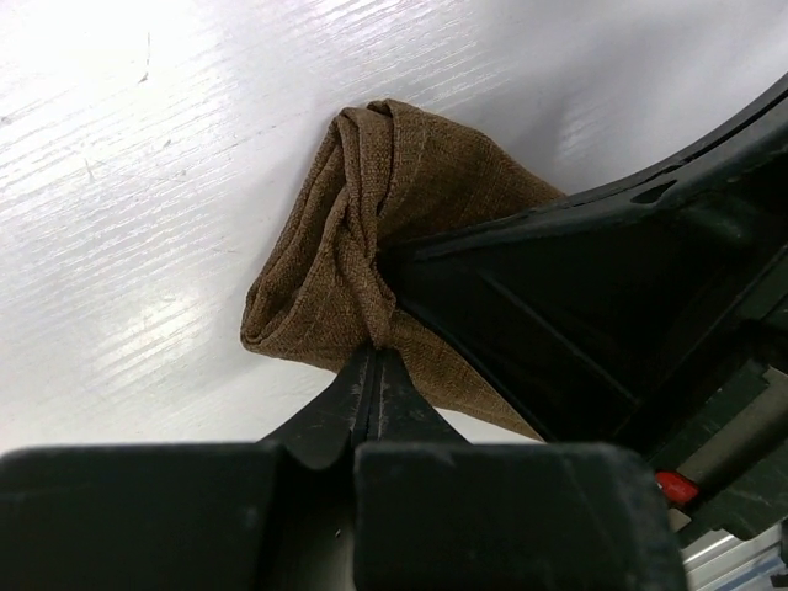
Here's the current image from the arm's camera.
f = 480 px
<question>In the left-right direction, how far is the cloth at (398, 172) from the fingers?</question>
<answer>Right: 0.006 m</answer>
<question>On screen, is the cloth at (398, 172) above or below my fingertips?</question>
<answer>Above</answer>
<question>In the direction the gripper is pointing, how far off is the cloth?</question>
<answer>0.032 m</answer>
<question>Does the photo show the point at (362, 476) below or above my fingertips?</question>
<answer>Below</answer>
